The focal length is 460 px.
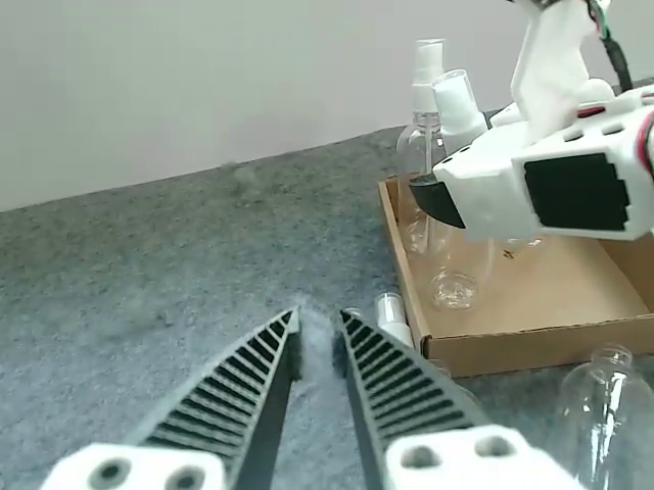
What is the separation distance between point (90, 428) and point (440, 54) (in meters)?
0.30

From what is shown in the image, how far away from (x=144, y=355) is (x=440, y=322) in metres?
0.19

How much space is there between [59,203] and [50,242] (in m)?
0.06

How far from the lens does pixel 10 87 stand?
15.90 inches

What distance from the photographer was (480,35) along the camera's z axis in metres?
0.44

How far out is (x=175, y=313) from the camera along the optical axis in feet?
1.08

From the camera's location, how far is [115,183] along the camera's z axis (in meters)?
0.47

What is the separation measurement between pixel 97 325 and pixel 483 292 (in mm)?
270

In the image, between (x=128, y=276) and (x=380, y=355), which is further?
(x=128, y=276)

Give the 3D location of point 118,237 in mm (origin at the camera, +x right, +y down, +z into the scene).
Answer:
(-183, -6, 407)

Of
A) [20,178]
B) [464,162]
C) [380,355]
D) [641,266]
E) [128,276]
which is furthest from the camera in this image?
[20,178]

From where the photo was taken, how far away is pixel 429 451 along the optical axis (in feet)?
0.25

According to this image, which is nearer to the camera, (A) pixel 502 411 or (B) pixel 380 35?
(A) pixel 502 411

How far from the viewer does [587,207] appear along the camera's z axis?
14.4 centimetres

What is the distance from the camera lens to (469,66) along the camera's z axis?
459 mm

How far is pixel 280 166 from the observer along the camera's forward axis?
1.512ft

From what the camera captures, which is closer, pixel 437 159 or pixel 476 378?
pixel 476 378

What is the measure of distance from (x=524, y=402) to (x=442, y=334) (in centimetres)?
5.8

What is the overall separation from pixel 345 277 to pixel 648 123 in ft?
0.74

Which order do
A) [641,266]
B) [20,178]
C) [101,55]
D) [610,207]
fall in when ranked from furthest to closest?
[20,178] > [101,55] > [641,266] > [610,207]

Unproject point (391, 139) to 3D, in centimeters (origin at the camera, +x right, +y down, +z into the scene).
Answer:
(6.7, -10.7, 47.0)

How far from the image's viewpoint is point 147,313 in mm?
334

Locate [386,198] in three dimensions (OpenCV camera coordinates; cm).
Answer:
(4.4, -3.3, 33.3)
